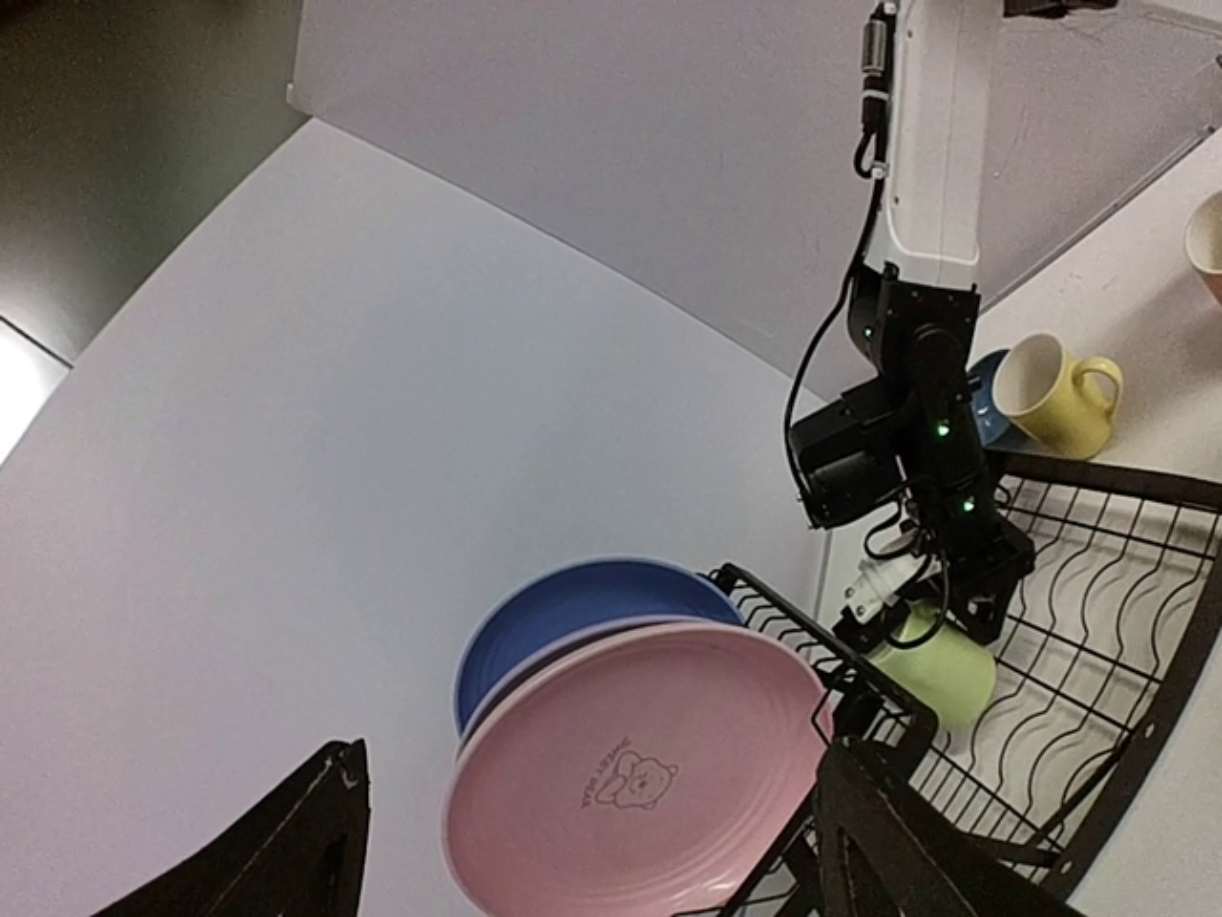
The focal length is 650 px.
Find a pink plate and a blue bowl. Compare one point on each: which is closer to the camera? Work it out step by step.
Pink plate: at (638, 774), depth ≈ 29.4 cm
Blue bowl: at (587, 597), depth ≈ 37.7 cm
Depths: 29.4 < 37.7
Answer: pink plate
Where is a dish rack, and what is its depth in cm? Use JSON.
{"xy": [1114, 621], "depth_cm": 35.1}
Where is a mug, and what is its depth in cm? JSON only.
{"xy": [1062, 386], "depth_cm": 41.5}
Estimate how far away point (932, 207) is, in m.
0.297
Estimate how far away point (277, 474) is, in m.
0.605
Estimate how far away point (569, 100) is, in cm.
71.8
